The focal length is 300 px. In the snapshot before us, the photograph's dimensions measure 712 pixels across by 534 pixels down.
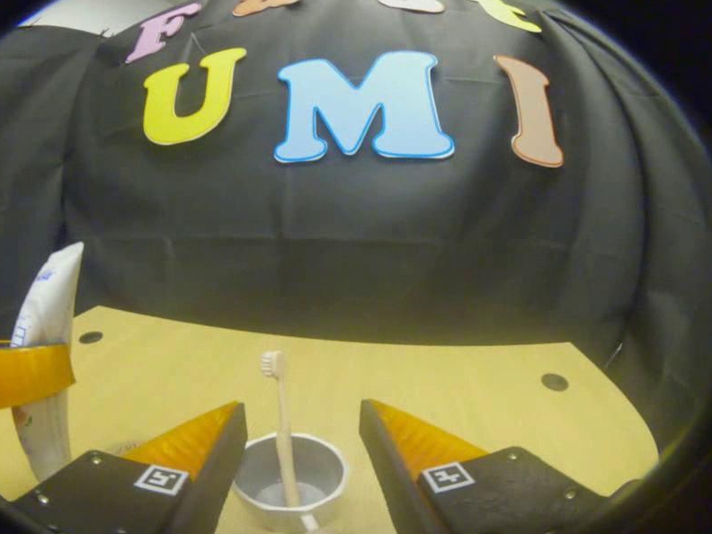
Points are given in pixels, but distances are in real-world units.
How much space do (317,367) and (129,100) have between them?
92.3cm

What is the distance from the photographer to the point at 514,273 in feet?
1.686

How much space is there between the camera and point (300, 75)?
485mm

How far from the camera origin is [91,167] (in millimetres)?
523

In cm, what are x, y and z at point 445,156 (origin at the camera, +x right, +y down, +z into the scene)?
(17.2, -22.9, 48.2)

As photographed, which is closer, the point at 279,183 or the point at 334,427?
the point at 334,427

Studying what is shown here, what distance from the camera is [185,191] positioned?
54.9 centimetres

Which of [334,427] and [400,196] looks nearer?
[334,427]

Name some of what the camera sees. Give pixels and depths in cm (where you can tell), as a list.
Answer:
- small silver cup (319, 486)
- tabletop (467, 392): 35.9 cm
- pale toothbrush (280, 411)

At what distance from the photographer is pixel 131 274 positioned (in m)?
0.589

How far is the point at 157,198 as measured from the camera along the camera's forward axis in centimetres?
55.4

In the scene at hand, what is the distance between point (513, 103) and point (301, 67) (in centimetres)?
45.2

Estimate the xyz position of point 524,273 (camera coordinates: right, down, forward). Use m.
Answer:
(0.342, 0.010, 0.511)

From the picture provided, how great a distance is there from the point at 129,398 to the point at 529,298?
28.06 inches

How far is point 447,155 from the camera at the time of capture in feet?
1.576

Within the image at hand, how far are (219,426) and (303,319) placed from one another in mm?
481

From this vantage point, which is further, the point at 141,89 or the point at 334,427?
the point at 141,89

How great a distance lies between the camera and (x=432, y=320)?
1.806 feet
